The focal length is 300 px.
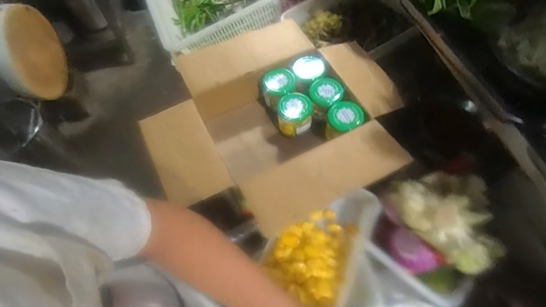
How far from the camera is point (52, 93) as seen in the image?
1.746 meters

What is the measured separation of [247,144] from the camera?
27.16 inches

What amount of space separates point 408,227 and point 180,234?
453mm

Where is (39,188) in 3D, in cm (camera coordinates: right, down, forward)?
(-19.7, 3.0, 26.4)

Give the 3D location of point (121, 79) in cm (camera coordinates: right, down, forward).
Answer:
(-102.2, -49.9, 212.6)

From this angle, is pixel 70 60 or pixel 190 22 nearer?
pixel 190 22

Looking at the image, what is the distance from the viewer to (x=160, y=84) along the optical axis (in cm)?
213.1

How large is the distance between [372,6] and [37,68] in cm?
172.5

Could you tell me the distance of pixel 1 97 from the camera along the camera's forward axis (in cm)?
167.7

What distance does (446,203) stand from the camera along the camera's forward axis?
535 mm

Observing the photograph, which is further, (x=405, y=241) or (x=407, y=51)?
(x=407, y=51)

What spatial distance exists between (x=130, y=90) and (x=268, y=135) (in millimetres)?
1793

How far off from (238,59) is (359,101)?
0.277m

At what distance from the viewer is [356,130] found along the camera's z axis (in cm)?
58.4

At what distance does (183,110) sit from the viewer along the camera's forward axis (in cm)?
62.2

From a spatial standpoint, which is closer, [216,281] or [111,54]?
[216,281]

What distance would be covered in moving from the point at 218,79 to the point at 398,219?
497mm

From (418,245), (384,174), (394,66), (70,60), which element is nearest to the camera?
(384,174)

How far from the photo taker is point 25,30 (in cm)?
163.5

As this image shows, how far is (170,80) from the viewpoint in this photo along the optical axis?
2.118 metres

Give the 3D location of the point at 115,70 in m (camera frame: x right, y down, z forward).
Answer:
(-1.042, -0.546, 2.087)

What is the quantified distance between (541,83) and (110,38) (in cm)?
210.3

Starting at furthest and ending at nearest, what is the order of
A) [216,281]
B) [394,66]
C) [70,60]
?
[70,60] → [394,66] → [216,281]
